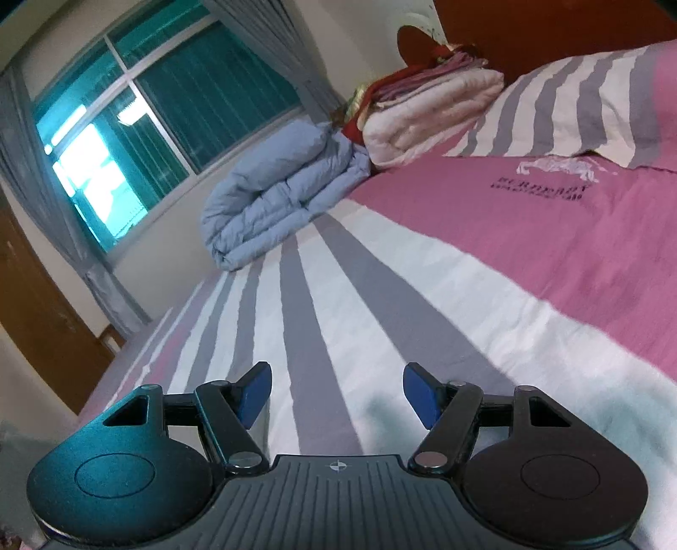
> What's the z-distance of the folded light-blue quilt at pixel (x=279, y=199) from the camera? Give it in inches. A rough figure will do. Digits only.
33
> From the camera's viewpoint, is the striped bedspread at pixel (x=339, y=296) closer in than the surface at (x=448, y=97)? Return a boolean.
true
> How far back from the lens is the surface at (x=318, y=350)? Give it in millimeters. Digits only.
305
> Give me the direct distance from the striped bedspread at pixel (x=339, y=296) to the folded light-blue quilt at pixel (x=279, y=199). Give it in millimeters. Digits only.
552
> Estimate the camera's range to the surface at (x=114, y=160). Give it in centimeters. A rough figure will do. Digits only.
143
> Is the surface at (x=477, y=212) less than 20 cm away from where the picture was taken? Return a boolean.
false
